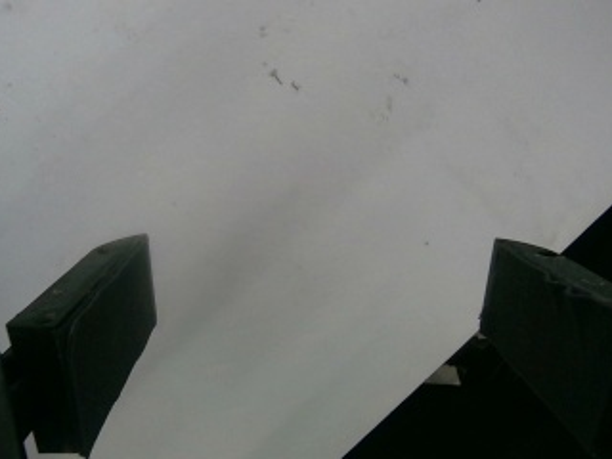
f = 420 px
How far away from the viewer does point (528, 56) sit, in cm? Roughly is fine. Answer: roughly 21 cm
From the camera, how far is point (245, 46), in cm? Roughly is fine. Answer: roughly 18 cm
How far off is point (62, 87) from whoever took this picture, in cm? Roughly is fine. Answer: roughly 17 cm
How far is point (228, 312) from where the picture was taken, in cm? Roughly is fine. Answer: roughly 19 cm
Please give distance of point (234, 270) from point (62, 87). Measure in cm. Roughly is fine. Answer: roughly 11 cm
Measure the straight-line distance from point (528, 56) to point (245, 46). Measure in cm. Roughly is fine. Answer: roughly 14 cm
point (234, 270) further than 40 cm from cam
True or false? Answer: false
